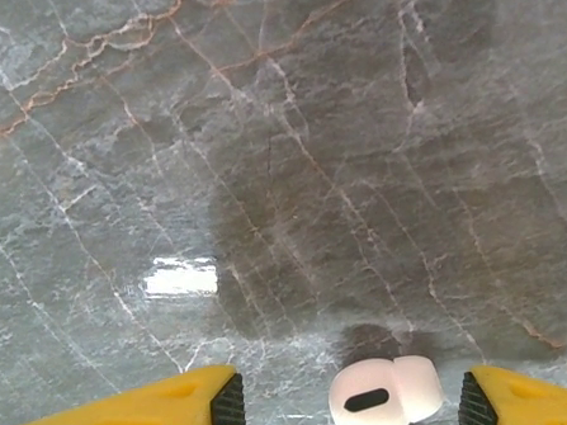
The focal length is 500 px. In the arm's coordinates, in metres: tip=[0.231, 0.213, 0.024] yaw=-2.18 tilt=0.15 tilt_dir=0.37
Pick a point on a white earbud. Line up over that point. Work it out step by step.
White earbud: at (381, 398)
Spot straight below the gripper: (352, 387)
Offset right in the picture ≈ 0.005 m
Offset up in the picture ≈ -0.002 m
Picture right, in the arm's axes = (cos(yaw), sin(yaw)) = (cos(-2.18), sin(-2.18)) = (-0.572, -0.820)
Picture up, in the arm's axes = (-sin(yaw), cos(yaw)) = (0.820, -0.572)
Move = offset right * picture right + offset up * picture up = 0.005 * (-0.572, -0.820) + (-0.002) * (0.820, -0.572) = (-0.004, -0.003) m
Goal = tip + move = (0.231, 0.213) + (-0.004, -0.003) = (0.227, 0.210) m
Distance to move = sqrt((-0.004)^2 + (-0.003)^2) = 0.005 m
Lined up already (within 0.02 m)? 0.005 < 0.02, so yes
